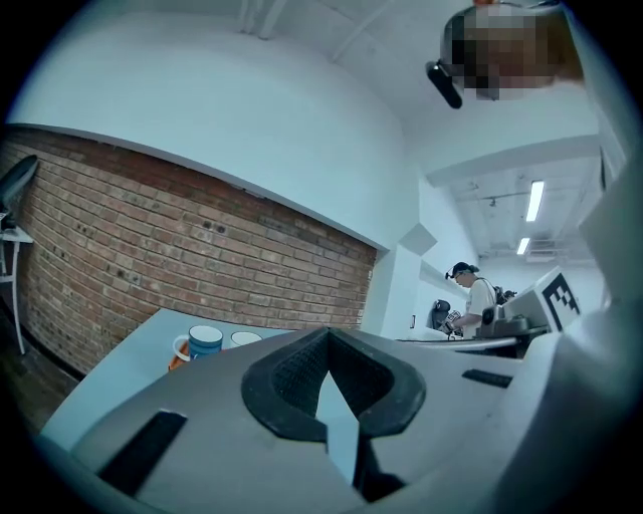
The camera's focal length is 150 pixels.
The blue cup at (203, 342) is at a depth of 22.3 cm.
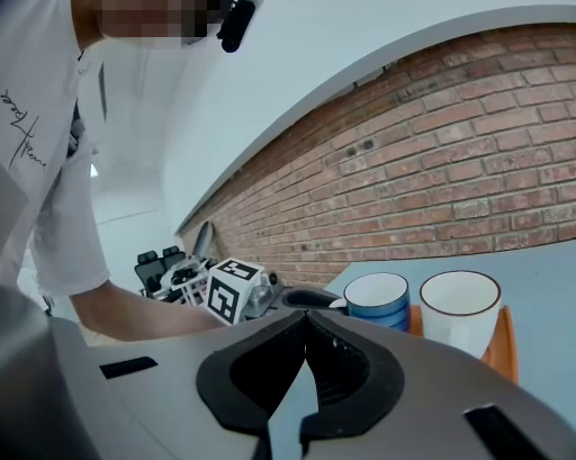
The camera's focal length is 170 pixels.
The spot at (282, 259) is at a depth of 102.4 cm.
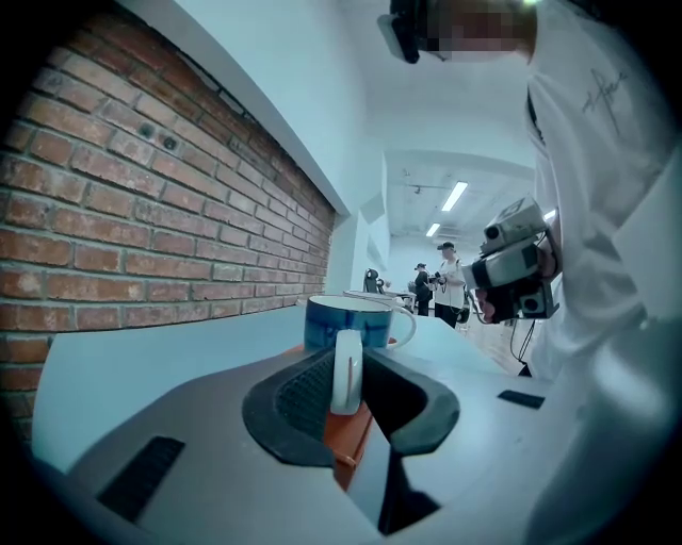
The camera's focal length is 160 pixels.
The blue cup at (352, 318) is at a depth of 10.8 cm.
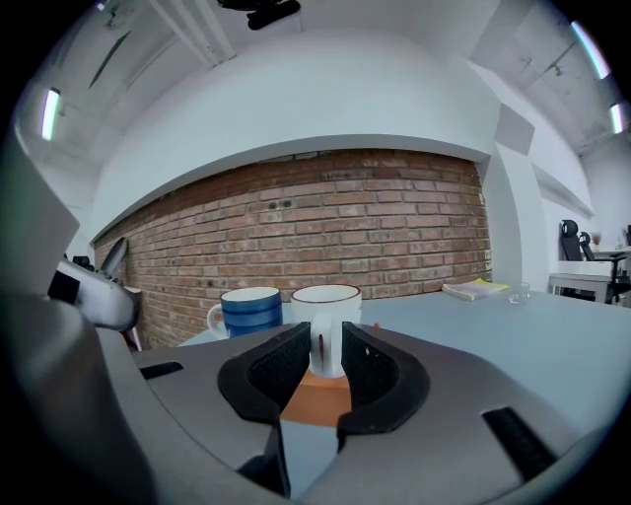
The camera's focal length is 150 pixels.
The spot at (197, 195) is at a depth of 67.9 cm.
